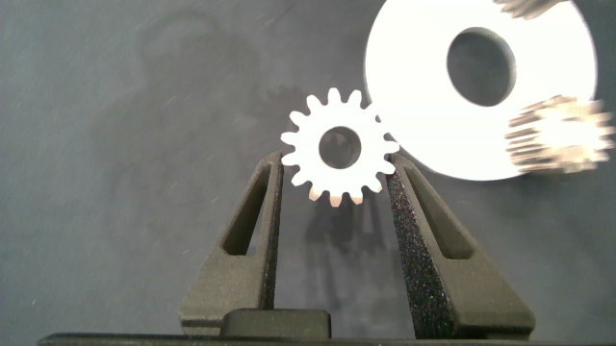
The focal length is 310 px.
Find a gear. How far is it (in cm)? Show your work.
Location: (334, 115)
Edges: (292, 181), (376, 120)
Apparent span = √((376 - 292)² + (181 - 120)²) = 104 px
Physical span ≈ 3.6 cm
Distance = focal length × physical span / apparent span = 310 × 3.6 / 104 = 10.7 cm
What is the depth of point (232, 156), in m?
0.186
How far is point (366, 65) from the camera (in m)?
0.190
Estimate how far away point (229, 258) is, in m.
0.075
